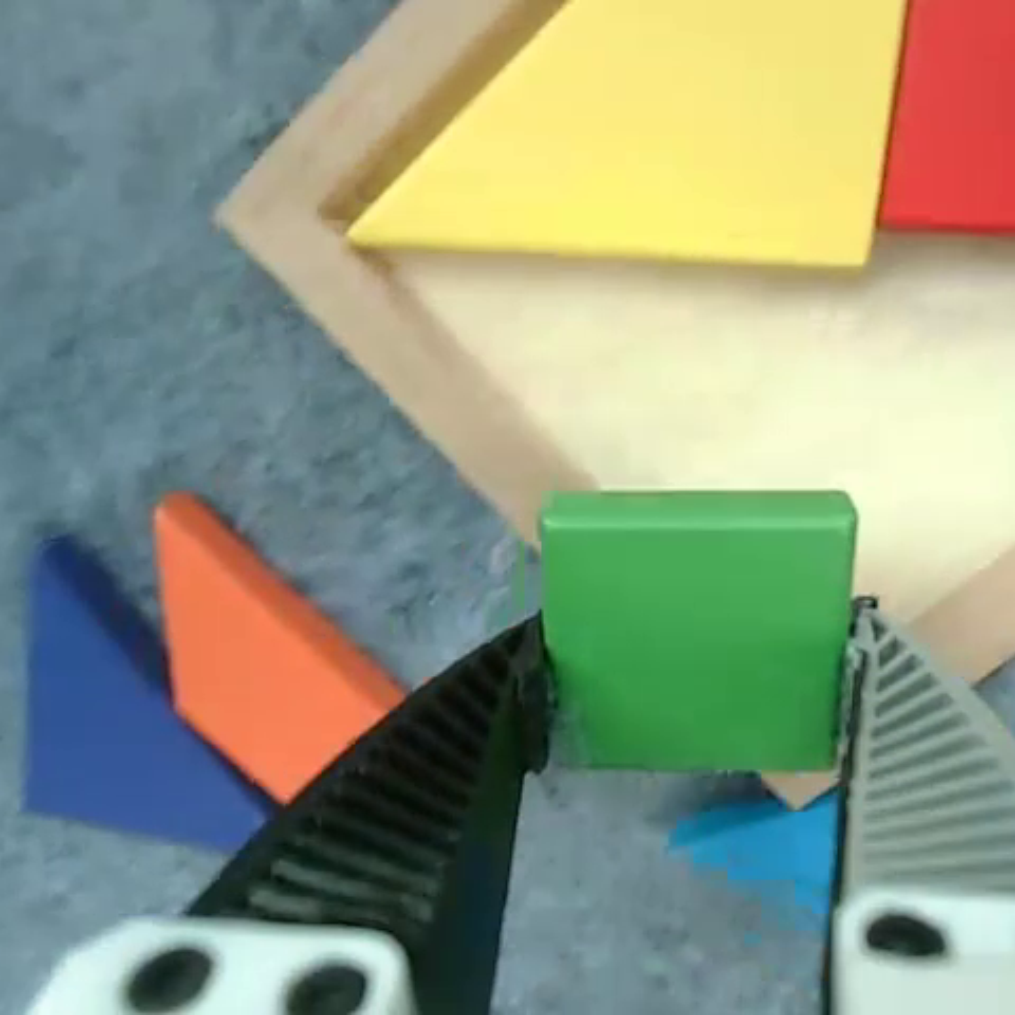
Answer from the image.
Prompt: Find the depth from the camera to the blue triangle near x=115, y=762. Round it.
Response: 15 centimeters

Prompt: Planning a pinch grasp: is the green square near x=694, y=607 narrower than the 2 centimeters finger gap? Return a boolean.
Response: false

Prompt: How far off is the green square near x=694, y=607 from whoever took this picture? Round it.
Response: 11 centimeters

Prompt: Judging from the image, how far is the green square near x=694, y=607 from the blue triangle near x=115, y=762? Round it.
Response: 10 centimeters

